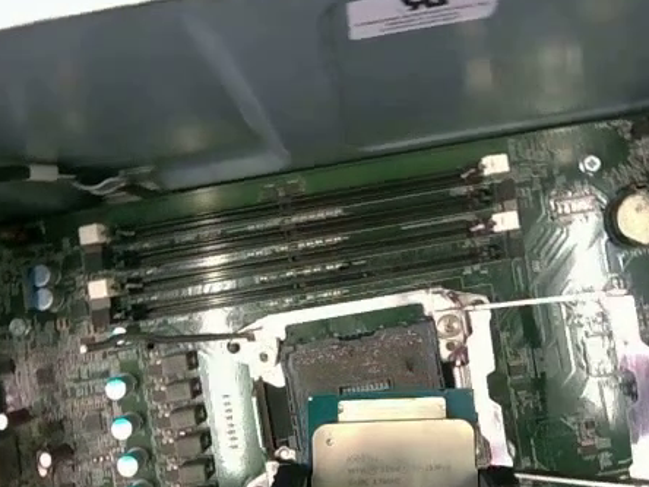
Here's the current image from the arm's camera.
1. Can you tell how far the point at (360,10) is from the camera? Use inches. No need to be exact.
4 in
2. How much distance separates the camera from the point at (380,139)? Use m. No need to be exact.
0.21 m
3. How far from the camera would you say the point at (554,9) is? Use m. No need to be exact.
0.12 m
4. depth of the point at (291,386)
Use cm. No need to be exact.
22 cm
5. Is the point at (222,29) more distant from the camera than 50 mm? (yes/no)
Yes
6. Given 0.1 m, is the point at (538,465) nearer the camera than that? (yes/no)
No
